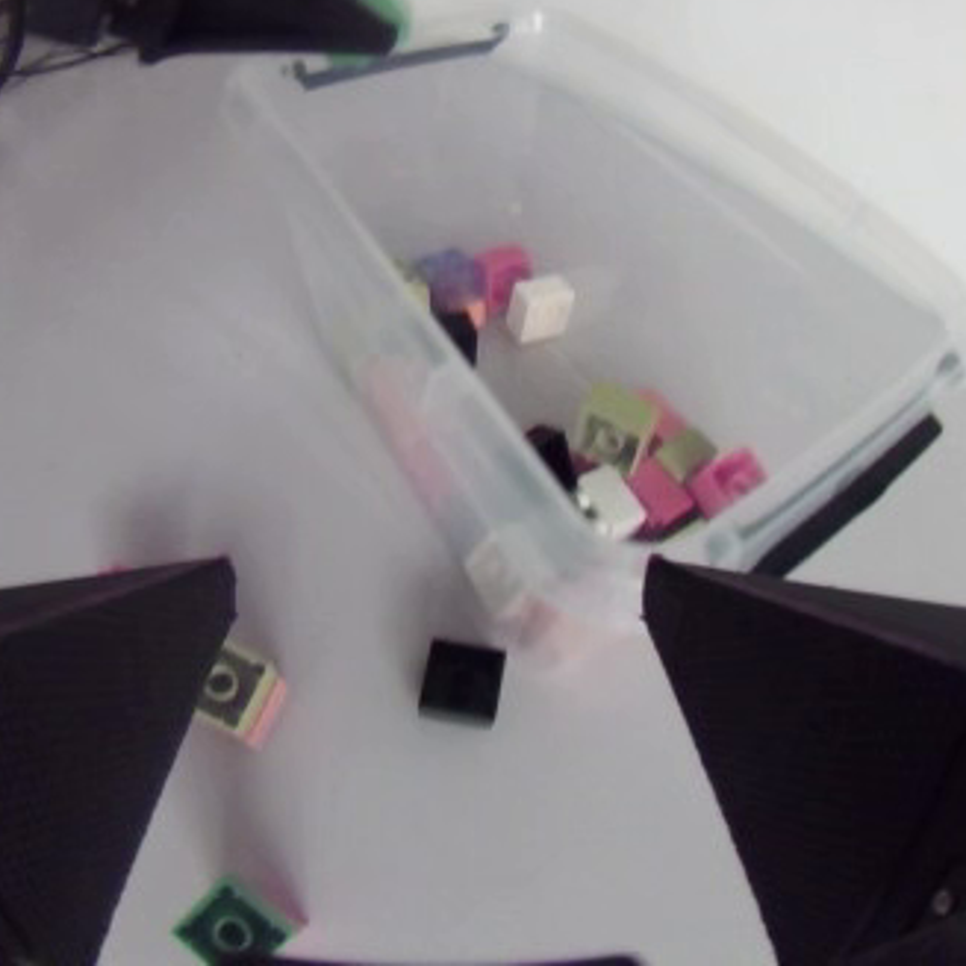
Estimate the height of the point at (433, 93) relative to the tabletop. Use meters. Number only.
0.141
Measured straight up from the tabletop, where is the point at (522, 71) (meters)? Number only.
0.147
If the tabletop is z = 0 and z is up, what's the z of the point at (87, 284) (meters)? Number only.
0.000
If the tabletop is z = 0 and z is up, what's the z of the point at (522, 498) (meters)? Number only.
0.173
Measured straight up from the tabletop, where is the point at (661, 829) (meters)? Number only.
0.000
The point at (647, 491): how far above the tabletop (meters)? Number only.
0.033
